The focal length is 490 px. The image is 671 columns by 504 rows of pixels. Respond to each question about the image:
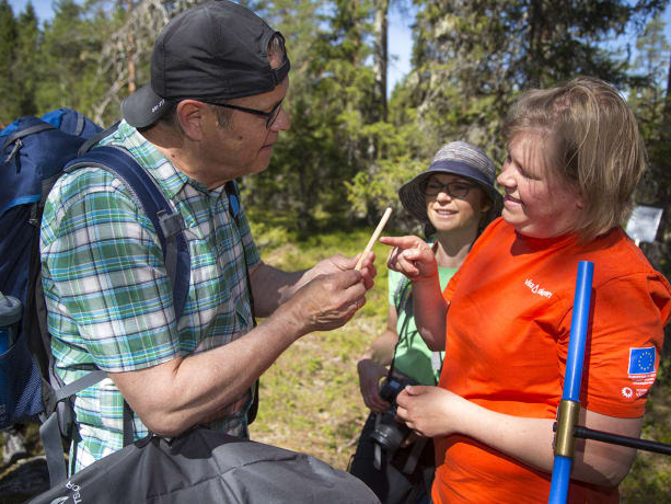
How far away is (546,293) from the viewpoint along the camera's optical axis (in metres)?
1.39

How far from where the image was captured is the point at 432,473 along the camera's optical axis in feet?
7.30

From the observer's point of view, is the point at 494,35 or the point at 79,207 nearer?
the point at 79,207

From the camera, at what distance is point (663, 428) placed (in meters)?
4.99

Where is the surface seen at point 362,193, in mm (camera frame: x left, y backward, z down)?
(-695, -12252, -1481)

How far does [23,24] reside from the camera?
43738 millimetres

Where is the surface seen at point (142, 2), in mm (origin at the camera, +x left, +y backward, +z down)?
(3009, -7667, -3893)

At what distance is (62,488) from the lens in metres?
1.20

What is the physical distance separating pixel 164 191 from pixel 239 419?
0.85 m

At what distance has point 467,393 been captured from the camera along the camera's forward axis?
1.59 metres

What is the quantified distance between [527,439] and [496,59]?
8122mm

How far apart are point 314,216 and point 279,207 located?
3465 mm

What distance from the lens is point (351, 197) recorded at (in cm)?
1245

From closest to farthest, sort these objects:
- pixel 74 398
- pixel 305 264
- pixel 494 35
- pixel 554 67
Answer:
pixel 74 398, pixel 554 67, pixel 494 35, pixel 305 264

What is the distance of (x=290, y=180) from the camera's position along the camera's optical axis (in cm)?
1473

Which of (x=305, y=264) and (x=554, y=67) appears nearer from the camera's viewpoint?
(x=554, y=67)

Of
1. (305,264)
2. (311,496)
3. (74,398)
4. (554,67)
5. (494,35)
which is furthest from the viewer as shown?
(305,264)

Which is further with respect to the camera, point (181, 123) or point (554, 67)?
point (554, 67)

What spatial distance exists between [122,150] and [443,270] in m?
1.68

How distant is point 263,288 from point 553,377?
4.09 feet

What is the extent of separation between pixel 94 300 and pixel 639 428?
149cm

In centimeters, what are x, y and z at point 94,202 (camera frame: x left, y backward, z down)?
(66, -134, -14)

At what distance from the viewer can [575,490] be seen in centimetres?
142
